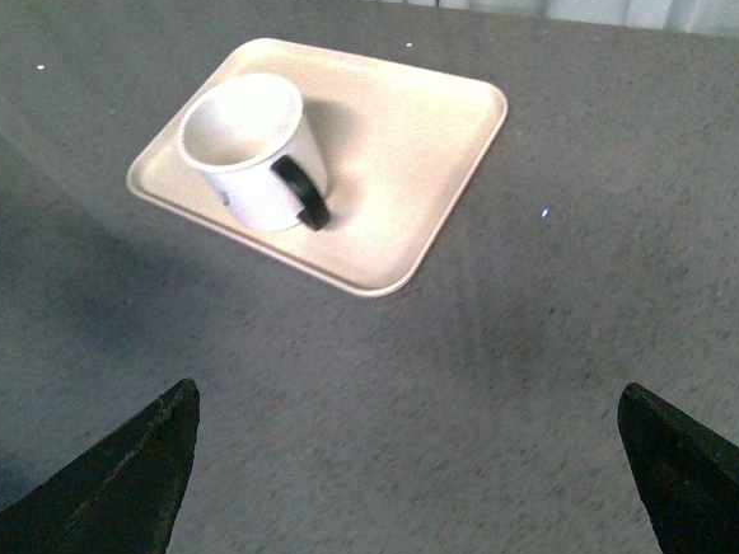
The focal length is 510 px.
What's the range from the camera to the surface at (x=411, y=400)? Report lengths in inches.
12.9 inches
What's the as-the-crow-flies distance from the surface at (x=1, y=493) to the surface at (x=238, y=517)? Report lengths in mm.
182 millimetres
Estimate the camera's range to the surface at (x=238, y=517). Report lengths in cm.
31.2 centimetres
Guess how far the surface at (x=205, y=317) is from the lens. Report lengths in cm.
39.2 centimetres
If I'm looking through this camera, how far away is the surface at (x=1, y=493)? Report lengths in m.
0.351 metres
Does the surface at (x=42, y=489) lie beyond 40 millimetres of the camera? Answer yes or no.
yes
